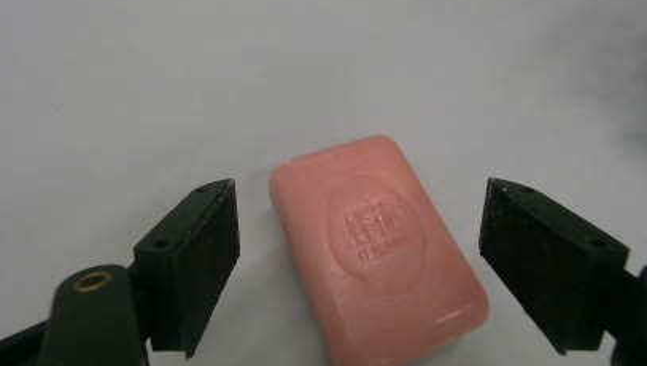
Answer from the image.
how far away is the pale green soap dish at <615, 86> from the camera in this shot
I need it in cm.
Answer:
can't see any pale green soap dish
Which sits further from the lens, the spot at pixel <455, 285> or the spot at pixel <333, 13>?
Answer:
spot at pixel <333, 13>
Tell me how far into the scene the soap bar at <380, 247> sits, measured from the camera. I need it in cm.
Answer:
11.4
